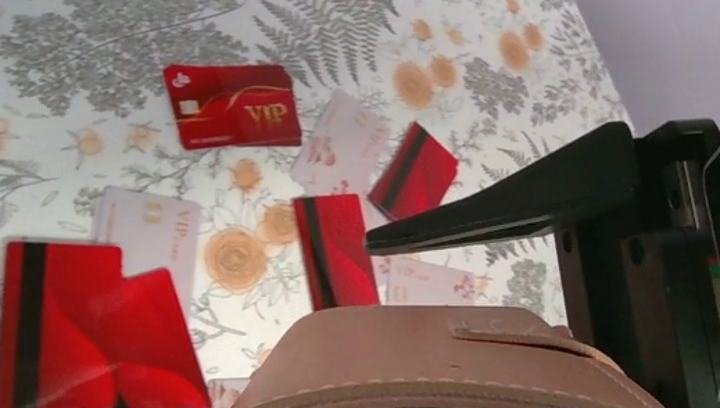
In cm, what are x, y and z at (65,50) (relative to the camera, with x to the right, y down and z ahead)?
(-16.6, -8.7, 35.9)

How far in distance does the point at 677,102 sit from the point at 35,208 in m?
0.667

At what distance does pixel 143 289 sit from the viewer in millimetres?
346

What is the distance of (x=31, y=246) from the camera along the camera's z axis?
320 mm

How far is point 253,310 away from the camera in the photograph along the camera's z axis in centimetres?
38.0

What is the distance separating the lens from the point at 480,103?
541 millimetres

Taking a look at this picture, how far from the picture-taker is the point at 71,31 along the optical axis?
14.30 inches

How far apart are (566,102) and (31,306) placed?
512 mm

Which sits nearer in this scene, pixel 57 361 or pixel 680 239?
pixel 680 239

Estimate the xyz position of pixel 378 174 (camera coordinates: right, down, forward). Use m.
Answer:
(0.015, -0.022, 0.459)

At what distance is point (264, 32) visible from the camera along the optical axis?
434 millimetres

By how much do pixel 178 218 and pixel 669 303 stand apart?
0.290 meters

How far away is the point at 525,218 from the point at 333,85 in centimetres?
31.8

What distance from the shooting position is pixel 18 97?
1.115ft

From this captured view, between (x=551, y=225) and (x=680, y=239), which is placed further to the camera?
(x=551, y=225)

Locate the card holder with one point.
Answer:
(437, 365)

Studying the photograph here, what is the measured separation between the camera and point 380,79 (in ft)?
1.582

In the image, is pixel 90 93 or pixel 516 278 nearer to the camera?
pixel 90 93
